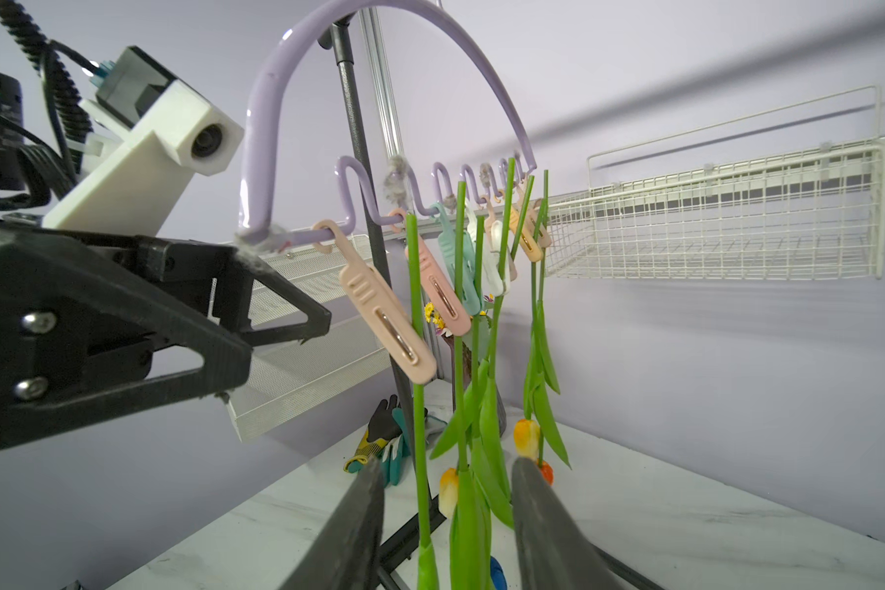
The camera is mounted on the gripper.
the long stem at pixel (416, 296) left-right relation to gripper: left
Up/down (gripper camera) from the gripper's centerline to the long stem at pixel (416, 296): up
end effector approach offset of the long stem at pixel (416, 296) (centimeters): 5
